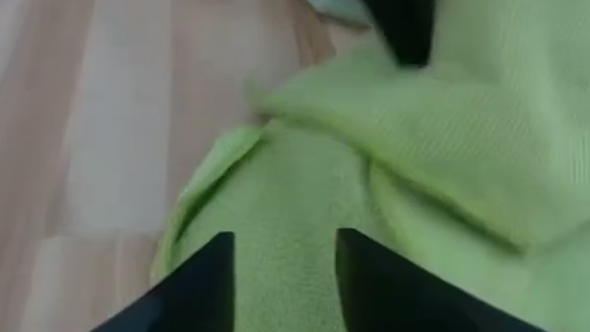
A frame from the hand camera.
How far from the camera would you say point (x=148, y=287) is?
0.147 metres.
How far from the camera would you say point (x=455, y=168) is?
0.147 metres.
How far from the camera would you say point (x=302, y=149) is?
0.164 metres.
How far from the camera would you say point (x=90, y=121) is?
0.192 metres.
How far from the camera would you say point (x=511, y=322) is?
0.066 metres.
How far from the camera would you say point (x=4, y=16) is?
0.235 metres.
